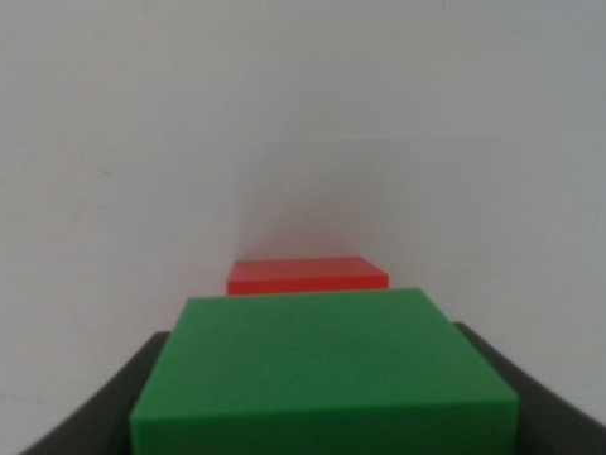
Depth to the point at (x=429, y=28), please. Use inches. 8.7 in
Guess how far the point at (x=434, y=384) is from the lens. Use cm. 9.5 cm
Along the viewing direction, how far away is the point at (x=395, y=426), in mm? 92 mm
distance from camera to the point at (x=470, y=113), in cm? 22.3 cm
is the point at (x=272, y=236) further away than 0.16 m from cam yep
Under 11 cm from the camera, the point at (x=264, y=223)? nope
